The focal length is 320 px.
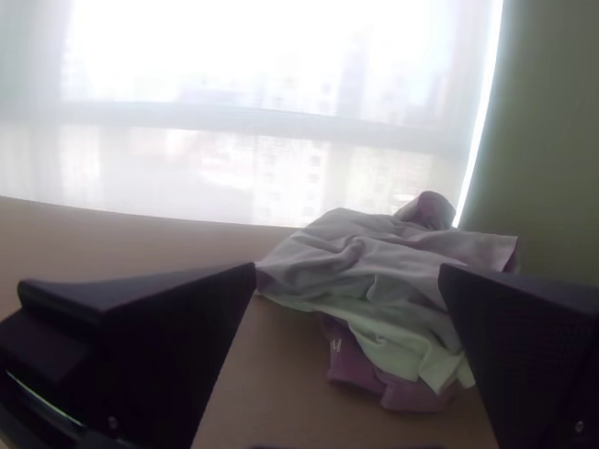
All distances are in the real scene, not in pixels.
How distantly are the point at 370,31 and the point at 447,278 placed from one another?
0.715m

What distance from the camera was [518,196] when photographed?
0.694m

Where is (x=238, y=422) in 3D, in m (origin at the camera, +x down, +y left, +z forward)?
(0.168, 0.058, 0.226)

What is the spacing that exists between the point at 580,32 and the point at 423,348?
0.764 metres

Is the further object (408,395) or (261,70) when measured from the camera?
(261,70)

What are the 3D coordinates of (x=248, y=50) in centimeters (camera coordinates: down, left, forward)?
(-39.1, 13.0, 64.2)

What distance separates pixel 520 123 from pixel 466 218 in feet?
1.056

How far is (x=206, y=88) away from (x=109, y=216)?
36.3cm

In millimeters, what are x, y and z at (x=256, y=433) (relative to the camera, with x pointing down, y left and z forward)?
(174, 42, 218)

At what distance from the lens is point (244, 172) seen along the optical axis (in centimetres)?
76.2

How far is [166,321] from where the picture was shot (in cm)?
6.7

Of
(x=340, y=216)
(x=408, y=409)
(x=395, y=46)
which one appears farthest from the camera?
(x=395, y=46)

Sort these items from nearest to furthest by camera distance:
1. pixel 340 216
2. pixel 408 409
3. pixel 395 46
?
pixel 408 409
pixel 340 216
pixel 395 46

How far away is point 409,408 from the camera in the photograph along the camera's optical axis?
0.236m

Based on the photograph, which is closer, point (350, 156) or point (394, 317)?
point (394, 317)

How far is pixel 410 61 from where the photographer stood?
25.83 inches

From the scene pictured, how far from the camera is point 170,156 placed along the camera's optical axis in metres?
0.733

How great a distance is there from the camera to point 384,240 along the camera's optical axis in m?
0.349

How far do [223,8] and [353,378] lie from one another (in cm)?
75.0

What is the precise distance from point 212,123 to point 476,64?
695 mm

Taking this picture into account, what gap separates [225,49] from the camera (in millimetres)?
636

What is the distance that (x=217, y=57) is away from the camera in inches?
25.30

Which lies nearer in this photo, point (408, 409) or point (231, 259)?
point (408, 409)
